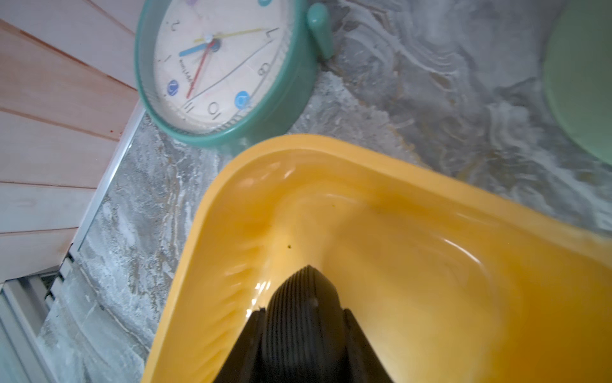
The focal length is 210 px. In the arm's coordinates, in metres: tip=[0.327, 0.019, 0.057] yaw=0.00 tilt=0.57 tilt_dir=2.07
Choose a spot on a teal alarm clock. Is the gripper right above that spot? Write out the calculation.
Teal alarm clock: at (225, 66)
Going straight down, the gripper lands at: (322, 279)
Gap right in the picture ≈ -0.053 m
Gap up in the picture ≈ 0.126 m
Picture right, in the arm's axes = (cos(yaw), sin(yaw)) = (cos(0.00), sin(0.00)) = (1.000, 0.000)
Picture up, in the arm's axes = (-sin(yaw), cos(yaw)) = (0.000, 1.000)
Move = gap right × picture right + gap up × picture up = -0.053 × (1.000, 0.000) + 0.126 × (0.000, 1.000) = (-0.053, 0.126) m
New position = tip + move = (0.327, 0.019) + (-0.053, 0.126) = (0.274, 0.145) m
Length of the move = √((-0.053)² + 0.126²) = 0.137 m
Lined up (within 0.02 m)? 0.137 ≥ 0.02, so no
